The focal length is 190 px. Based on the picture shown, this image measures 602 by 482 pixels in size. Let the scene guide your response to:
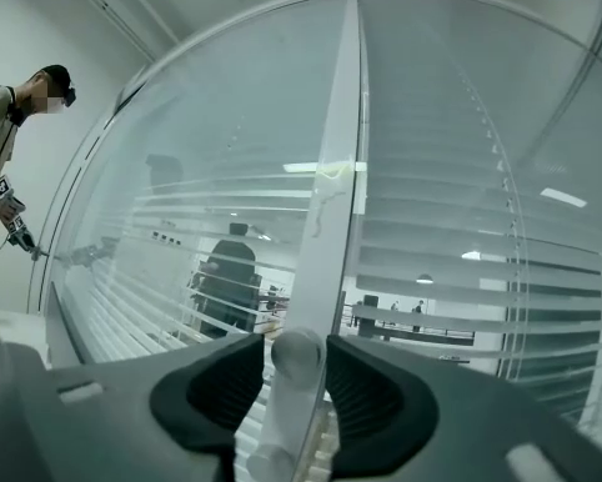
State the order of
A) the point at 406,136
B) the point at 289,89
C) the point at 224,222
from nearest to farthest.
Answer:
1. the point at 406,136
2. the point at 224,222
3. the point at 289,89

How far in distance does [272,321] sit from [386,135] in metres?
0.22

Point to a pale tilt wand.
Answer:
(271, 463)

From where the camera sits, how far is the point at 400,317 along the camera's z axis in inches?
4.93

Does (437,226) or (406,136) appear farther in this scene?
(406,136)

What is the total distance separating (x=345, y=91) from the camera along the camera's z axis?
19.0 cm

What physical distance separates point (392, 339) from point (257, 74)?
0.51m

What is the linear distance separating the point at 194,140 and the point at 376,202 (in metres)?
0.36

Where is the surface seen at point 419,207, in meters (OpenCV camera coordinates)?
(0.100, -0.028, 0.146)

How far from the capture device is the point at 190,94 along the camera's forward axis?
414mm

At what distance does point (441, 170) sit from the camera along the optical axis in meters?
0.15

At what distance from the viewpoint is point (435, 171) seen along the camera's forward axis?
0.496 feet

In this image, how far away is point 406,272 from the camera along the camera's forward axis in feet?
0.44

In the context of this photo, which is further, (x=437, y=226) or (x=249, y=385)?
(x=437, y=226)

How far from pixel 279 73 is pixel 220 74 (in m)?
0.24

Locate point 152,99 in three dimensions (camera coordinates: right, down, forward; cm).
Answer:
(-62.8, -61.4, 56.3)

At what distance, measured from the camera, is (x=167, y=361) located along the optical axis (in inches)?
2.33

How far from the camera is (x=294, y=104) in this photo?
0.25 metres
